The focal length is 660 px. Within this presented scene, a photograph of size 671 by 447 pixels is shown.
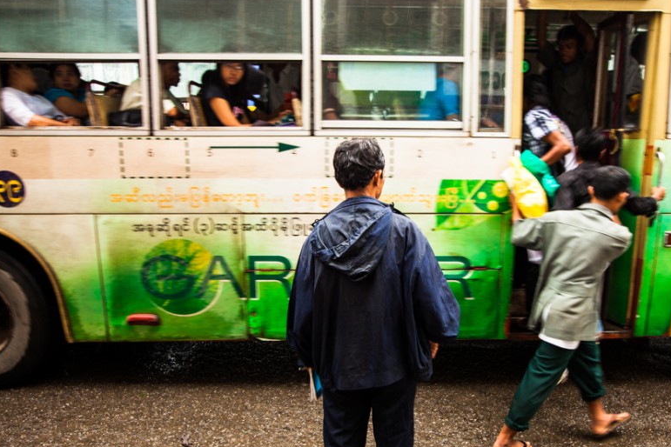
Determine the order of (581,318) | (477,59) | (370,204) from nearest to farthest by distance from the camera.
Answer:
(370,204) → (581,318) → (477,59)

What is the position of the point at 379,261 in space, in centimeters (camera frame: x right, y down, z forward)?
(15, 13, 234)

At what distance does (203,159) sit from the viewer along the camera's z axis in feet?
14.1

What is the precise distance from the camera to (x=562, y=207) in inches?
162

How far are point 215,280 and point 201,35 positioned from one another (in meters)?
1.56

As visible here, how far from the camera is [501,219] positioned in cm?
431

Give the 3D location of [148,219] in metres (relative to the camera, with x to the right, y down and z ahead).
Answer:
(-1.20, -0.02, 4.36)

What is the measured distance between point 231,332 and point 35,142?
173 centimetres

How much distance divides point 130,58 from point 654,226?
3.55 m

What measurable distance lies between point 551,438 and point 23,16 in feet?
13.6

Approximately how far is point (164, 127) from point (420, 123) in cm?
164

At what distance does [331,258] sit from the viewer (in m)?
2.32

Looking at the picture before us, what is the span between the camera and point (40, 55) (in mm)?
4322

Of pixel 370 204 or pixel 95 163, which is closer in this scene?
pixel 370 204

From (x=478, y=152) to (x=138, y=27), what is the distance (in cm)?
227

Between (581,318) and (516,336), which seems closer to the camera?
(581,318)

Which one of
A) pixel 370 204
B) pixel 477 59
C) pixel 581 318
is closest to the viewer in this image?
pixel 370 204

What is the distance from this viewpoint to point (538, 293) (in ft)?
11.8

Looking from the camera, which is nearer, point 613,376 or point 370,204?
point 370,204

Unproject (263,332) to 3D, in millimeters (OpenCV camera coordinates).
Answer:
(-481, 732, 4452)

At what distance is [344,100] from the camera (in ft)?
14.1

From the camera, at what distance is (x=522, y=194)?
13.4ft

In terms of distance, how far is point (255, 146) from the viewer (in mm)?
4294
